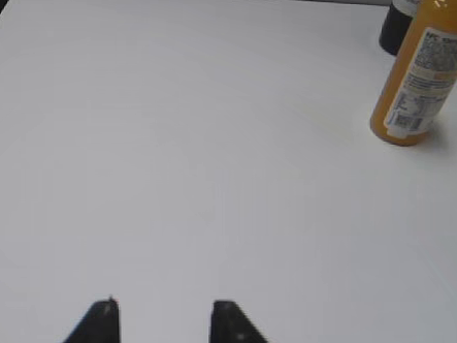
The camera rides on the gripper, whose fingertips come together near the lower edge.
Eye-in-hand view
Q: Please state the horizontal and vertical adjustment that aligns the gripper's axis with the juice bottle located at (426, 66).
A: Right 8.6 in, up 1.3 in
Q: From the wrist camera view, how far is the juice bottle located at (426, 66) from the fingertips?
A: Approx. 15.7 in
